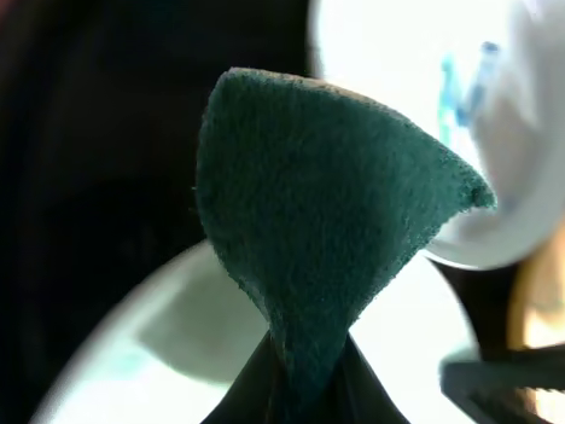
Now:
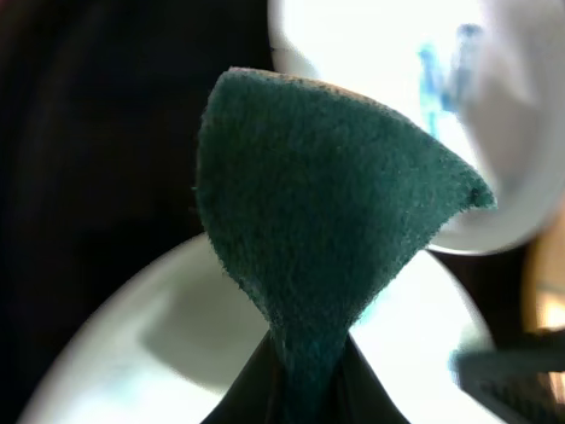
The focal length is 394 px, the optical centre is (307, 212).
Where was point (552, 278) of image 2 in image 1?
[538, 298]
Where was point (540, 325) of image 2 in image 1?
[524, 342]
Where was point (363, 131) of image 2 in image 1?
moved
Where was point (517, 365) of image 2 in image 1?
[508, 382]
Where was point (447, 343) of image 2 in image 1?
[441, 355]
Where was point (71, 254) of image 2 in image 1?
[90, 245]
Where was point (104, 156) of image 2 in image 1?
[131, 146]
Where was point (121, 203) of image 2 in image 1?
[144, 196]
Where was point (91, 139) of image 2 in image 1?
[118, 127]
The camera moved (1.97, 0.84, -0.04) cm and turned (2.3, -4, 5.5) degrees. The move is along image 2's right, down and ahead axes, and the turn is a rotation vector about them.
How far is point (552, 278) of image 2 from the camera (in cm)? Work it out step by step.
Match in image 1: (538, 298)
Lens distortion: small
Without the rotation = (538, 298) rotated by (-2.3, 4, -5.5) degrees = (587, 294)
Parallax in x = 587 - 552 = 35 px
Pixels from centre = 587 - 307 = 280 px
Depth = (focal length * move right - pixels from centre * move ahead) / parallax = (394 * 1.97 - 280 * (-0.04)) / 35 = (776.18 - (-11.2)) / 35 = 787.38 / 35 = 22.5 cm
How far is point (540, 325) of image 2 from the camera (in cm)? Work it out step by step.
Match in image 1: (524, 342)
Lens distortion: small
Without the rotation = (524, 342) rotated by (-2.3, 4, -5.5) degrees = (578, 342)
Parallax in x = 578 - 540 = 38 px
Pixels from centre = 578 - 307 = 271 px
Depth = (focal length * move right - pixels from centre * move ahead) / parallax = (394 * 1.97 - 271 * (-0.04)) / 38 = (776.18 - (-10.84)) / 38 = 787.02 / 38 = 20.7 cm
